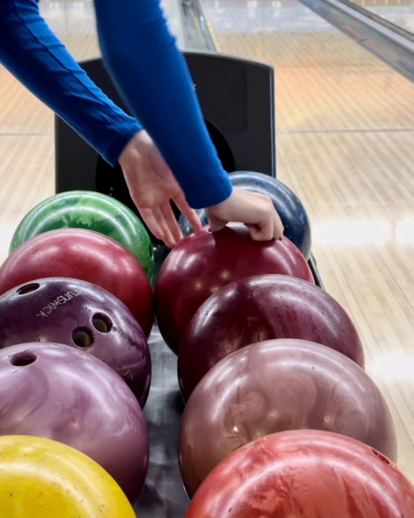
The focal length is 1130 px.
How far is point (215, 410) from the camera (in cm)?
119.0
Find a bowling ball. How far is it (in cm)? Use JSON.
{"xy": [279, 403], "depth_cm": 117.1}
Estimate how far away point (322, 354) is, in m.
1.221
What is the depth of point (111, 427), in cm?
118.1
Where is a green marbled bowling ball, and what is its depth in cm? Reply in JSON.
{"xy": [88, 219], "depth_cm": 167.3}
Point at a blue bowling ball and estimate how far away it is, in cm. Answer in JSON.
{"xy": [280, 203], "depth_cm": 174.4}
